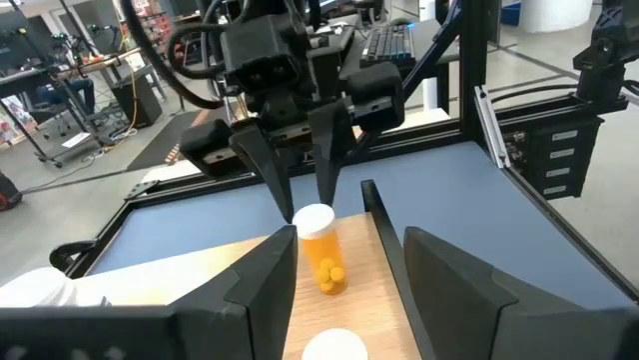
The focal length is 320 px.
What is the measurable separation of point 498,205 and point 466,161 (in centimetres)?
12.7

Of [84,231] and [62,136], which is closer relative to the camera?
[84,231]

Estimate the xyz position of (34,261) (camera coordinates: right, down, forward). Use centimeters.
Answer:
(-195.2, 53.2, 216.7)

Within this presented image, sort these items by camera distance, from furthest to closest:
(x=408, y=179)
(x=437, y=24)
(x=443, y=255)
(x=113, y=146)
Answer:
1. (x=113, y=146)
2. (x=437, y=24)
3. (x=408, y=179)
4. (x=443, y=255)

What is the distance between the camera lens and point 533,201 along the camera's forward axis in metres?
0.461

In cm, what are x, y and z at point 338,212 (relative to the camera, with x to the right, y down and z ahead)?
(2.7, 4.9, 53.4)

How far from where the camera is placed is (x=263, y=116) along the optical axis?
0.860 feet

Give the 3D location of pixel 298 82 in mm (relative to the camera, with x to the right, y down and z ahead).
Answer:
(-19, -79, 253)

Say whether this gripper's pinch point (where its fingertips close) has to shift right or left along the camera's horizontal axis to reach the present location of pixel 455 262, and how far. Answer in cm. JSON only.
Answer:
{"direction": "right", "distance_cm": 2.2}

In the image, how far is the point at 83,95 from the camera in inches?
155.49

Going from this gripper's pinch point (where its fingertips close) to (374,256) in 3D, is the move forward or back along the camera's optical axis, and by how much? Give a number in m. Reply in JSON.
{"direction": "forward", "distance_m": 0.131}

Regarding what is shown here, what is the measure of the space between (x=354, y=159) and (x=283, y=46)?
439 mm

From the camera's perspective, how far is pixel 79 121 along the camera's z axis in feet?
12.396

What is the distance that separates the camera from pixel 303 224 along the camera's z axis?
0.683 ft

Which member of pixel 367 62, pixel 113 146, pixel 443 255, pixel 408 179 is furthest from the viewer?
pixel 113 146

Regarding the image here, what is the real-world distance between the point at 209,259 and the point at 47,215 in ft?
10.708

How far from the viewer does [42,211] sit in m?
2.770

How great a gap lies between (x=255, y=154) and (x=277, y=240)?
16.3cm

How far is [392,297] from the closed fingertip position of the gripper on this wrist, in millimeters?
119

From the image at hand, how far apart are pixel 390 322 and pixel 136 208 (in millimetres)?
671

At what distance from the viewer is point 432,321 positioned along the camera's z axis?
0.277ft

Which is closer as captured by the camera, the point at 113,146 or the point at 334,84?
the point at 334,84

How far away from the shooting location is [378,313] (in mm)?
202

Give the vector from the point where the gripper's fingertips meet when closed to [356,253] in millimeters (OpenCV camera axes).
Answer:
(16, 35, 138)

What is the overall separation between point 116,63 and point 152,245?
14.154 feet

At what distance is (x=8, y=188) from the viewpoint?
9.597 ft

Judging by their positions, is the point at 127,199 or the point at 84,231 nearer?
the point at 127,199
